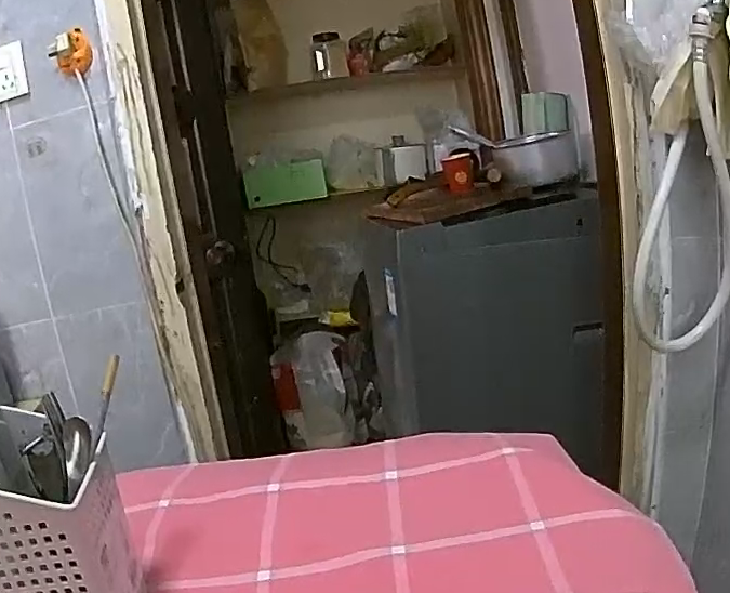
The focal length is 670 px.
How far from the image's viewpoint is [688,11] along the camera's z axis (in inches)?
28.87

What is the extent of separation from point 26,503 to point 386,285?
3.863ft

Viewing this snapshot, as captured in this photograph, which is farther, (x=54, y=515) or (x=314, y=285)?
(x=314, y=285)

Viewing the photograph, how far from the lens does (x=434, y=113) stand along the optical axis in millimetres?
2101

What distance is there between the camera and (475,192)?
1411 millimetres

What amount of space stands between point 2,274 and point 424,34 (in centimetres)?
166.1

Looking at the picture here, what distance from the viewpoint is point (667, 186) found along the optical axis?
807mm

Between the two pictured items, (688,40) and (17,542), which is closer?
(17,542)

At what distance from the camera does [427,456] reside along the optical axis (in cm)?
57.7

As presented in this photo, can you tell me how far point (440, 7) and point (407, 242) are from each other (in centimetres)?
125.8

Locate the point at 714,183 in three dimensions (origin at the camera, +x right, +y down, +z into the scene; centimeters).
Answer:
(51.9, -19.2, 89.4)

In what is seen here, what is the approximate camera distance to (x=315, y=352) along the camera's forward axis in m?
1.893

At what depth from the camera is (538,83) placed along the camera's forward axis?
180.9 centimetres

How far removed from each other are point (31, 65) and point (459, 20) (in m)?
1.540

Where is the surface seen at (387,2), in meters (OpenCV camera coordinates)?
(0.101, -1.015, 2.138)

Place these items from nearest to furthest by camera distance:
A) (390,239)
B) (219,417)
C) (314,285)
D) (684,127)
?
(684,127)
(219,417)
(390,239)
(314,285)

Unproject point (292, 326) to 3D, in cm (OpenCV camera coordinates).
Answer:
(-23.1, 9.4, 213.0)

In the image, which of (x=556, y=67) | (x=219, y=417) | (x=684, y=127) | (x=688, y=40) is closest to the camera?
(x=688, y=40)

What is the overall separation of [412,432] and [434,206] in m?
0.492

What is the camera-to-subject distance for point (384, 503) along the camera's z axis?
51.5cm

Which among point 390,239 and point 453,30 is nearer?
point 390,239

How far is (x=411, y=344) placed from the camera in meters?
1.323

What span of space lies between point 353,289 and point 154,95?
1.276 meters
